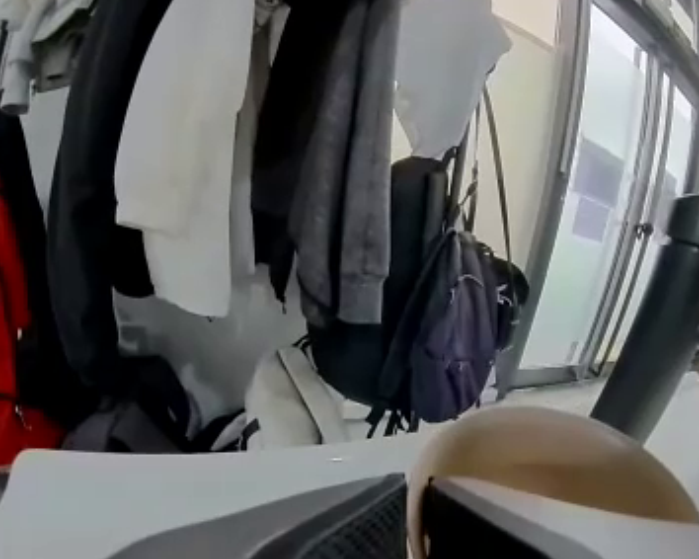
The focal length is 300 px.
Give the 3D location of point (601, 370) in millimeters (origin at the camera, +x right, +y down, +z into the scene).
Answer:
(1857, 624, 1628)

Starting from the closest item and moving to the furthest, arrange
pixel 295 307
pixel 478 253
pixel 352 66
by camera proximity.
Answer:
pixel 352 66, pixel 478 253, pixel 295 307

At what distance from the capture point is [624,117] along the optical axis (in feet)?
4.128

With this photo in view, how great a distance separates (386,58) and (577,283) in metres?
1.743

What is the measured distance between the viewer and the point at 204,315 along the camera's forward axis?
41.3 cm

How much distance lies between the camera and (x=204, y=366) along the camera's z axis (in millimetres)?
807

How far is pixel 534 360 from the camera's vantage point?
156.0 centimetres

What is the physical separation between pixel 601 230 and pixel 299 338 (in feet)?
5.954

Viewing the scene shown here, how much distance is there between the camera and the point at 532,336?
59.21 inches

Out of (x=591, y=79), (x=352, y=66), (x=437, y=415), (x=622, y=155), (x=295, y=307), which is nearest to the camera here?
(x=352, y=66)

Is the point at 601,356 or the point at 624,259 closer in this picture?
the point at 624,259

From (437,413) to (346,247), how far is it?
1.252ft

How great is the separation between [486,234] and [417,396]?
1006 millimetres

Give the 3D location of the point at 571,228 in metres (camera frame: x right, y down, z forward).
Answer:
(1.207, -0.335, 1.369)

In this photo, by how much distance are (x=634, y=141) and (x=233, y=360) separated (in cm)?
242.7

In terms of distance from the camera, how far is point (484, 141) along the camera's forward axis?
1182mm

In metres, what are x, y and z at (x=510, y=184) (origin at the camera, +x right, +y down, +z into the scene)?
(0.726, -0.469, 1.246)

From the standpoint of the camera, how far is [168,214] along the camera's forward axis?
329 millimetres

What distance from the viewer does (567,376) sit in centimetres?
164.6

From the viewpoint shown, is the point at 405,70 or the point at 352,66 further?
the point at 405,70

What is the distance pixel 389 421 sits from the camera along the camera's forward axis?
57.4 cm

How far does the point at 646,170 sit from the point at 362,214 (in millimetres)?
2172

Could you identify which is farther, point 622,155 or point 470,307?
point 622,155
